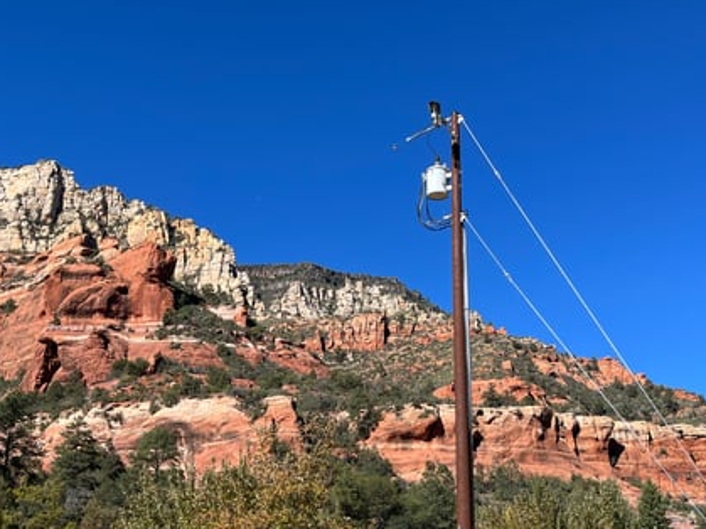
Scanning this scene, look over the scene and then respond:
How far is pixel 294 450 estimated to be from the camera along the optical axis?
87.1 feet

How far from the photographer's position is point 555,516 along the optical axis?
118 ft

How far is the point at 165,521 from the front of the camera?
25.8 meters

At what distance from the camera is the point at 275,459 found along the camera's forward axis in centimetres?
2529

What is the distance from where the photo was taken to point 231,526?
74.1 ft

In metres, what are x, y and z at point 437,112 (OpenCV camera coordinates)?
(1.73, -3.12, 16.73)

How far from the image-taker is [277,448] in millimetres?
29086

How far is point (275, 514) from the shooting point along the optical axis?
2280cm

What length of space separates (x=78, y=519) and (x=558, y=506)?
54542 mm

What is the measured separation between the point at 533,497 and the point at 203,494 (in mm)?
20783

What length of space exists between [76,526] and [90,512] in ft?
9.52

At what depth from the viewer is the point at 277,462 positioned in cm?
2492

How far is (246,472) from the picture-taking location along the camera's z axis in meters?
24.5

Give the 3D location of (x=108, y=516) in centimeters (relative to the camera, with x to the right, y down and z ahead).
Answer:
(-2133, 2203, 7037)

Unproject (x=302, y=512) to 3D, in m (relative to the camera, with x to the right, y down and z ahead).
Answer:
(-1.47, 7.26, 23.47)
